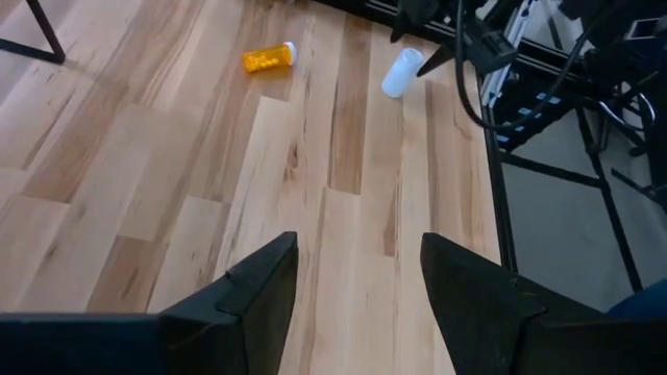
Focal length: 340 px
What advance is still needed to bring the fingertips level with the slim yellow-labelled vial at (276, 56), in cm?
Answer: 35.1 cm.
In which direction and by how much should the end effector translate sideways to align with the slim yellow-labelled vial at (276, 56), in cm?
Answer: 8.5 cm to the left.
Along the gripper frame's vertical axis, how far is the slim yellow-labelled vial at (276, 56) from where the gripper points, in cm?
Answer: 6.9 cm up.
